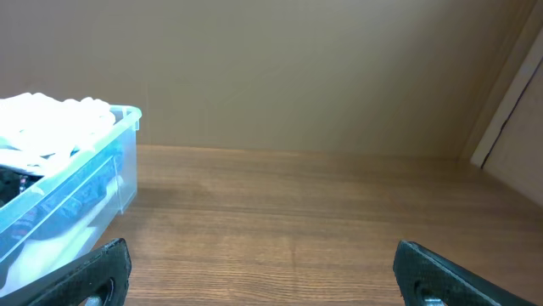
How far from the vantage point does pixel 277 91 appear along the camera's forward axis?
22.85 inches

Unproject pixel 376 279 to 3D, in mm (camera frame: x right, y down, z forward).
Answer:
(129, 152, 328)

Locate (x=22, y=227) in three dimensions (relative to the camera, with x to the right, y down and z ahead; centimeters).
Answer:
(-19.1, 5.8, 21.1)

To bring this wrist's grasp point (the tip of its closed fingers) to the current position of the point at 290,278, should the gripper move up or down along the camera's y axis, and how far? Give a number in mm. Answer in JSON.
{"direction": "down", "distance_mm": 112}

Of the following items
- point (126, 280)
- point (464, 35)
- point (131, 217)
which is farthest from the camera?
point (464, 35)

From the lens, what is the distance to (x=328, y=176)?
0.552m

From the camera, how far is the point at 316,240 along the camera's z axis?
38.1 cm

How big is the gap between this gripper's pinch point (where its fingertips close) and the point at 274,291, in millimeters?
238

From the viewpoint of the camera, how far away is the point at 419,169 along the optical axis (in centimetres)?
61.6

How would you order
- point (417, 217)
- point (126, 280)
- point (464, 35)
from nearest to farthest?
point (126, 280), point (417, 217), point (464, 35)

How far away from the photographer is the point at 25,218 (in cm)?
21.2

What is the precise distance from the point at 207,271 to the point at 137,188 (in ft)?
0.721

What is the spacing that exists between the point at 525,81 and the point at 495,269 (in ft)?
1.423

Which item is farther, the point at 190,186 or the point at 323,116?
the point at 323,116

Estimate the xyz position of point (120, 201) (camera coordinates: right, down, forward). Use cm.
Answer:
(-21.3, 7.0, 39.4)

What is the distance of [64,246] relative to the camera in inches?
10.85

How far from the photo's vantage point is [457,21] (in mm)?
536

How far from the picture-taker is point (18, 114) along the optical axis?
34.1 centimetres

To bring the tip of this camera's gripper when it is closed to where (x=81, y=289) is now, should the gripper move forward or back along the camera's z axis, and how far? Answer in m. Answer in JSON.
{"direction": "back", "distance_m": 0.025}

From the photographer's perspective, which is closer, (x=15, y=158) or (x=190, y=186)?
(x=15, y=158)

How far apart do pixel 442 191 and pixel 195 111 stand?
52.6cm

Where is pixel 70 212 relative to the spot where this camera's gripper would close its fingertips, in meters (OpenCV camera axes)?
(-0.199, 0.026, 0.179)

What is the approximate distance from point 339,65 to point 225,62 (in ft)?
0.765

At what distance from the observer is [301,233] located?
0.391 metres

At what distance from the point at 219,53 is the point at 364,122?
348 millimetres

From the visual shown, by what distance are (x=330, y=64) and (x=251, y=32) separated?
0.170m

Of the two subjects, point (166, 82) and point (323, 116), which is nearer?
point (166, 82)
